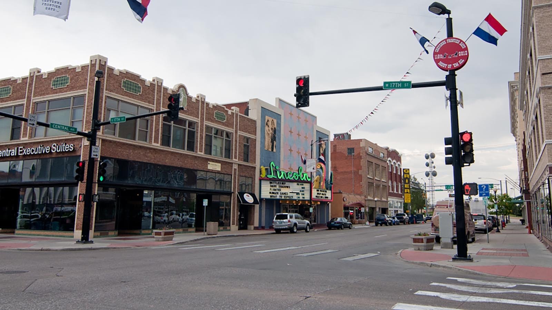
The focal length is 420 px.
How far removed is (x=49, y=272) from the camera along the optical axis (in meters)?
10.6

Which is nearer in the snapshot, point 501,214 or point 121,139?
point 121,139

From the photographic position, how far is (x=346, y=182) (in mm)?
71125

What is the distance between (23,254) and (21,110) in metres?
15.7

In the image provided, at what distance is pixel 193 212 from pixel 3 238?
12.1 meters

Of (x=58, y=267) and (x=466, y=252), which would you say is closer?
(x=58, y=267)

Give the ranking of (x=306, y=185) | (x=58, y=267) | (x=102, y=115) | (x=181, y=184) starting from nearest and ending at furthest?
1. (x=58, y=267)
2. (x=102, y=115)
3. (x=181, y=184)
4. (x=306, y=185)

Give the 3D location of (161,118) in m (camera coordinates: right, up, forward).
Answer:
(-7.95, 2.57, 29.55)

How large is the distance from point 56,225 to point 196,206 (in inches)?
427

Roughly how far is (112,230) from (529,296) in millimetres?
23168

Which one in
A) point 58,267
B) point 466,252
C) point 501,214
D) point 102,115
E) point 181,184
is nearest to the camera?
point 58,267

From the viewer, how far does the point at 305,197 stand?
43844 millimetres

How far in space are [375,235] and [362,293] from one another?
23.5 meters

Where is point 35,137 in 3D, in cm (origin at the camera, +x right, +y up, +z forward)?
(-1524, 112, 2695)

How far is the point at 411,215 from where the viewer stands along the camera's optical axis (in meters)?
71.4

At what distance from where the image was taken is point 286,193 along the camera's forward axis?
137 feet

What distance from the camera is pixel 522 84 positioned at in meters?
27.4

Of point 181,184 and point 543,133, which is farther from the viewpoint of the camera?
point 181,184

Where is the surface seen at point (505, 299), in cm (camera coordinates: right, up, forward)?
(424, -267, 785)

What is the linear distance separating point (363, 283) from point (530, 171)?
89.5 feet

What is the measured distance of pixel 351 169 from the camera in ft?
233

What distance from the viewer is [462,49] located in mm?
13977

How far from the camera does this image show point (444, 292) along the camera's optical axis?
8.50 meters
